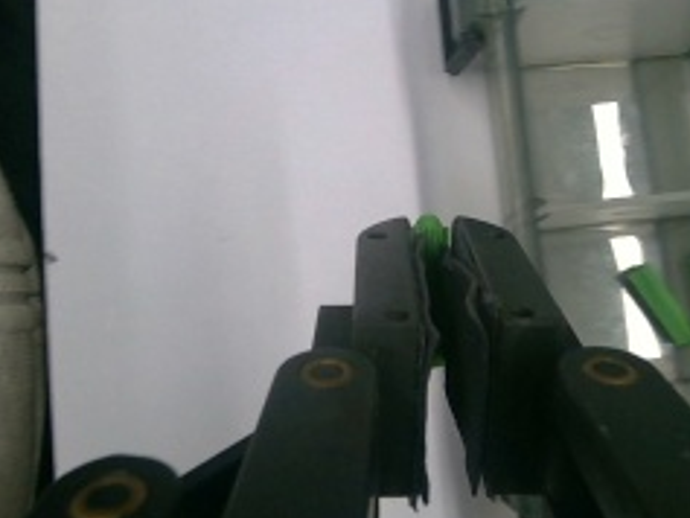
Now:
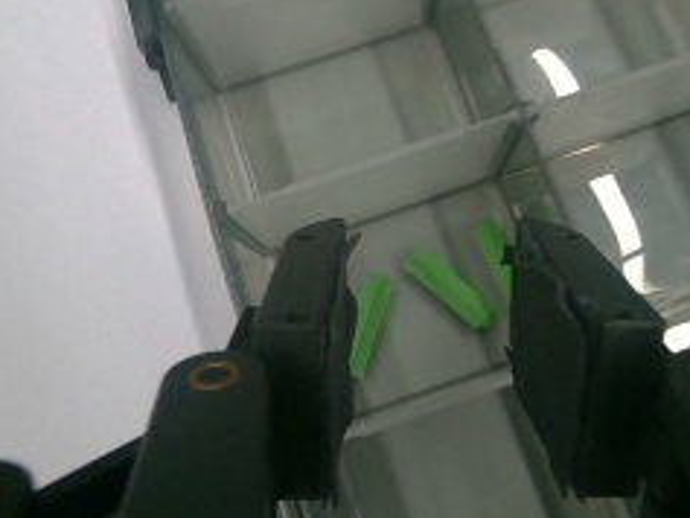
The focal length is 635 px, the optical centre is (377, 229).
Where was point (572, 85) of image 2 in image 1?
out of view
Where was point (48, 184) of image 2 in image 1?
[312, 120]
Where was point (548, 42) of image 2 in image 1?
out of view
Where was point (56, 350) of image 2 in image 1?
[299, 275]
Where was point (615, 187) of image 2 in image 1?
out of view
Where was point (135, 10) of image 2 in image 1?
out of view
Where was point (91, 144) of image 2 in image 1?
[358, 91]
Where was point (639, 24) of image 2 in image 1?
out of view
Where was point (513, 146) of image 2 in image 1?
out of view
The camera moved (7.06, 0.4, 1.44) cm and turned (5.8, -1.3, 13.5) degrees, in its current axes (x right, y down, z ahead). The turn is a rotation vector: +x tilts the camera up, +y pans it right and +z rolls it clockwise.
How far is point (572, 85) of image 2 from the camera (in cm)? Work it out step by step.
Same point in image 1: out of view, so can't triangulate
Depth ≈ 17.3 cm
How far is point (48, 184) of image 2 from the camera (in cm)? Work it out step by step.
Same point in image 1: (312, 120)
Lens distortion: small
With the camera's turn undone = (312, 120) rotated by (-5.8, 1.3, -13.5) degrees = (311, 201)
Disparity in x = 311 - 48 = 263 px
Pixels from centre = 311 - 377 = -66 px
Depth = (focal length × move right - pixels from centre × move ahead) / disparity = (635 × 7.06 - (-66) × 1.44) / 263 = (4483.1 - (-95.04)) / 263 = 4578.14 / 263 = 17.4 cm
